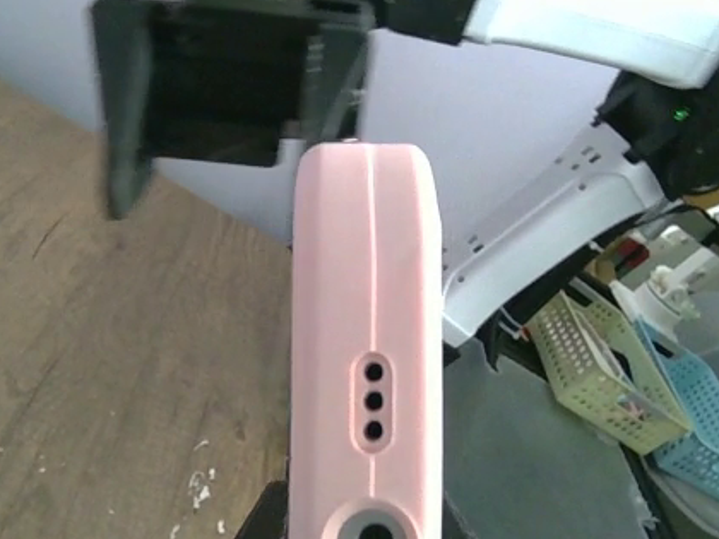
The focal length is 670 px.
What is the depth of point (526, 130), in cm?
79.8
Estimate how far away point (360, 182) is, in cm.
6.9
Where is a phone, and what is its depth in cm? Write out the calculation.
Pixel: (365, 498)
Edge pixels: (292, 410), (442, 412)
Apparent size = sqrt((442 - 292)^2 + (412 - 410)^2) = 150 px
Real size ≈ 1.4 cm
Depth = focal length * real size / apparent size = 670 * 1.4 / 150 = 6.3 cm
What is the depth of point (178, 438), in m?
0.493
